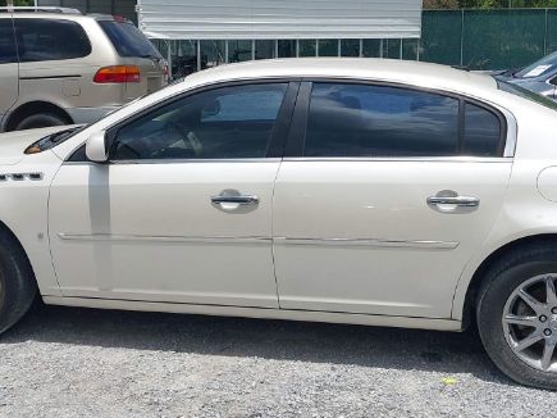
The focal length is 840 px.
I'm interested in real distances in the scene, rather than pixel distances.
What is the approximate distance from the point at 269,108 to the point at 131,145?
0.77m

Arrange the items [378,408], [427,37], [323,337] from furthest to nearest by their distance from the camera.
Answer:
[427,37] → [323,337] → [378,408]

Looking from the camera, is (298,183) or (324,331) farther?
(324,331)

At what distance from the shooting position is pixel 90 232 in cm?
447

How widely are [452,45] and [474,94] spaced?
27072 mm

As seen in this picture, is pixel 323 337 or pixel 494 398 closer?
pixel 494 398

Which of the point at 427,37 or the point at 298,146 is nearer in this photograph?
the point at 298,146

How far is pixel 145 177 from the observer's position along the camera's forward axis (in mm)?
4385

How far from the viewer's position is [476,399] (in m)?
4.07

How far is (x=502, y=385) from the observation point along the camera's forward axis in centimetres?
421

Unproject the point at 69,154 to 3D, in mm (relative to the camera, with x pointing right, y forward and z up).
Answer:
(-1123, 4524, 295)

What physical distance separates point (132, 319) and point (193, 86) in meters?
1.52

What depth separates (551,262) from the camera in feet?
13.0

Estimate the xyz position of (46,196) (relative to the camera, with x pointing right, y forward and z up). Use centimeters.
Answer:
(-123, 449, 7)

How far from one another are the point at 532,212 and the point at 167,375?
200 centimetres

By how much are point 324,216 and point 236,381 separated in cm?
95

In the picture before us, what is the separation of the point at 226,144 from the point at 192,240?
1.75 feet

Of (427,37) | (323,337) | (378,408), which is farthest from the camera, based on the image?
(427,37)

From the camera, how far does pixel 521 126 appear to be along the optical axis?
4108 millimetres

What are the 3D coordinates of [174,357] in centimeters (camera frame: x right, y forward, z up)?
(-56, 459, -79)

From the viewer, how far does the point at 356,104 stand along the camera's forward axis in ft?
14.1

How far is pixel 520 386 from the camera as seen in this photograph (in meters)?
4.19

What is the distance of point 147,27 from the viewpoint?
837 inches
